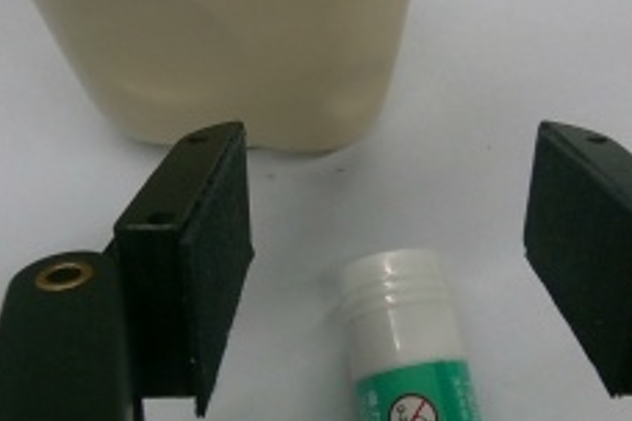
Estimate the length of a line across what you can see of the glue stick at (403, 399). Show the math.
Physical span ≈ 2.3 cm
Endpoints: (358, 411), (469, 384)
Apparent span = √((469 - 358)² + (411 - 384)²) = 114 px
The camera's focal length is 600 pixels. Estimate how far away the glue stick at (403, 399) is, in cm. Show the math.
Depth = focal length × physical span / apparent span = 600 × 2.3 / 114 = 12.1 cm
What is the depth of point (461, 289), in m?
0.158
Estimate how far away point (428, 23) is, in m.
0.202
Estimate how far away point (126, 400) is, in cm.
5.6
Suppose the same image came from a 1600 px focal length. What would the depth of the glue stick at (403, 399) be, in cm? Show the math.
Depth = focal length × physical span / apparent span = 1600 × 2.3 / 114 = 32.3 cm
